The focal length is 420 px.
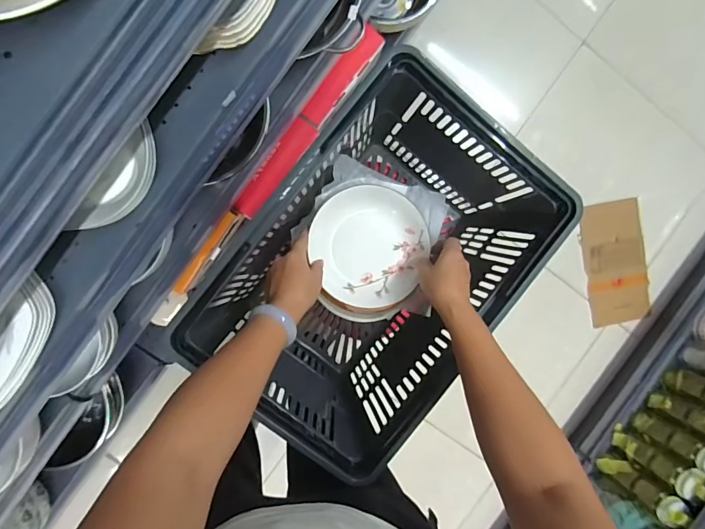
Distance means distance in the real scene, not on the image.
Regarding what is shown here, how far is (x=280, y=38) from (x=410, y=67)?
0.16 meters

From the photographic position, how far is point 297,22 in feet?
1.67

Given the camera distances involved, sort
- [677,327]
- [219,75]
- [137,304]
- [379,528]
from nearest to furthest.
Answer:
[379,528], [219,75], [137,304], [677,327]

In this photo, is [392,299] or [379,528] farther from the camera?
[392,299]

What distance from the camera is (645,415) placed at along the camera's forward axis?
1.11 m

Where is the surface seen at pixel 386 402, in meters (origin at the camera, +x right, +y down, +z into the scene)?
(0.049, 0.196, 0.593)

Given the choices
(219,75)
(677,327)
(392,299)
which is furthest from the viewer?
(677,327)

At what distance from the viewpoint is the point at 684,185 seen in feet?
4.44

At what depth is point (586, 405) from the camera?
46.62 inches

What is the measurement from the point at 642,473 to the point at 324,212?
1.05 metres

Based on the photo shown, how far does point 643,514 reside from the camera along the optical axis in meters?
0.95

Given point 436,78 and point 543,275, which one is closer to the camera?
point 436,78

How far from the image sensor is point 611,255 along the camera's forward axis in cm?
122.4

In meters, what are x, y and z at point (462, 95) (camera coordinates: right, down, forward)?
(0.133, -0.205, 0.506)

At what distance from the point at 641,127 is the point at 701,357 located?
2.610 ft

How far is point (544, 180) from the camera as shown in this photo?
0.53 m

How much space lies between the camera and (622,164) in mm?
1592

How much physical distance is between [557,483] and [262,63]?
21.36 inches

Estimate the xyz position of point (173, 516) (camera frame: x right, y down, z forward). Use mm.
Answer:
(-116, 163, 270)

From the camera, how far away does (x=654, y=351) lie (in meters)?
1.18

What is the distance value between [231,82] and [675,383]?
1301 millimetres

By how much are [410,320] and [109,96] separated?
530 millimetres

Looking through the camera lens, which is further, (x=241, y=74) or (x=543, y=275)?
(x=543, y=275)
